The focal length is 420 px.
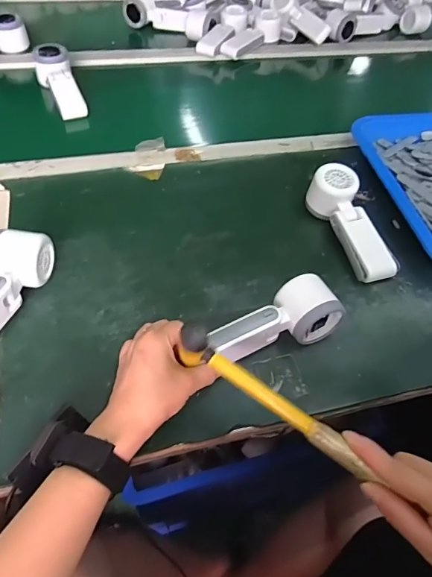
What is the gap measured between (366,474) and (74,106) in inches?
26.61

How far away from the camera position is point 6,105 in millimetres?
956

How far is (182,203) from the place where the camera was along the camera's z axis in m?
0.58

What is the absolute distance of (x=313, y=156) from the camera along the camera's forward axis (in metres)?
0.66

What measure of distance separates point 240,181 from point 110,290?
0.25 metres

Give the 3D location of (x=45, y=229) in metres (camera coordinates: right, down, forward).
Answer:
(-0.219, -0.076, 0.538)

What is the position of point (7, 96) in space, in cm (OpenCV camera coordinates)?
(-46.8, -42.9, 94.2)

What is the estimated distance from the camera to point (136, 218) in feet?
1.82

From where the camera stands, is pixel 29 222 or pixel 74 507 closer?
pixel 74 507

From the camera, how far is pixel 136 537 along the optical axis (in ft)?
2.11

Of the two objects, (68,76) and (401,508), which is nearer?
(401,508)

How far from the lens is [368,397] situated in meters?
0.42

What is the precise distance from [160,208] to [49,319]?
21.1 cm

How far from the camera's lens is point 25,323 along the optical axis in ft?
1.46

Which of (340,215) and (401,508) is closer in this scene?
(401,508)

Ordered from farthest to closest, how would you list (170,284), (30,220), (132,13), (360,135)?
(132,13), (360,135), (30,220), (170,284)

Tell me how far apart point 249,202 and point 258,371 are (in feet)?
0.84

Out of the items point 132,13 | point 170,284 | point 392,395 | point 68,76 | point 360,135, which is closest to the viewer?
point 392,395

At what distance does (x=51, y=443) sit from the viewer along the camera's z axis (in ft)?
1.09

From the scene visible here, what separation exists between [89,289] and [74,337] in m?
0.06

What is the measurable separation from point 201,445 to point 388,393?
0.647 ft

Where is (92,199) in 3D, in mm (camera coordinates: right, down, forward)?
(-169, -122, 576)

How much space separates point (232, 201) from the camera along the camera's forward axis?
58.4cm
